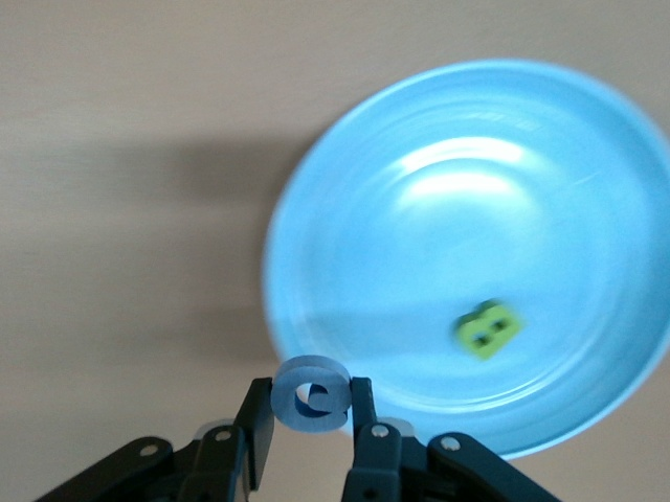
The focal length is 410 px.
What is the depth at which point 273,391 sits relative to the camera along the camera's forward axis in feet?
0.499

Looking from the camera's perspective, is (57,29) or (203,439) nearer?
(203,439)

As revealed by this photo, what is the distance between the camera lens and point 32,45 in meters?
0.188

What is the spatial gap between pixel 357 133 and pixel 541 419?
0.575 ft

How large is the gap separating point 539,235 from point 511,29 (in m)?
0.098

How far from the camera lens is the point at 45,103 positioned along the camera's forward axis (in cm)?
19.4

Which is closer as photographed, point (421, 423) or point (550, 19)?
point (550, 19)

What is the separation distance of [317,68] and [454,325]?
146 mm

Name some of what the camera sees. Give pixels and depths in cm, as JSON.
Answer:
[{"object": "blue plate", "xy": [544, 220], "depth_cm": 19.9}]

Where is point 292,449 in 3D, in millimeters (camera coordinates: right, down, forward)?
(-27, 117, 240)

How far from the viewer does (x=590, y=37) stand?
18.3 centimetres

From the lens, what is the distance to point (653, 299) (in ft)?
0.634

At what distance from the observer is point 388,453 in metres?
0.106

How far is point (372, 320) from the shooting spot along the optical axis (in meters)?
0.212

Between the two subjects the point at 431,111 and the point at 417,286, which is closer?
the point at 431,111

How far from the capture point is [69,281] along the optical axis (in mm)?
218

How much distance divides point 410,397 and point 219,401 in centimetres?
11.0

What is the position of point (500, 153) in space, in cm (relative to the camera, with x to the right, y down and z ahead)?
(7.7, -4.7, 19.1)
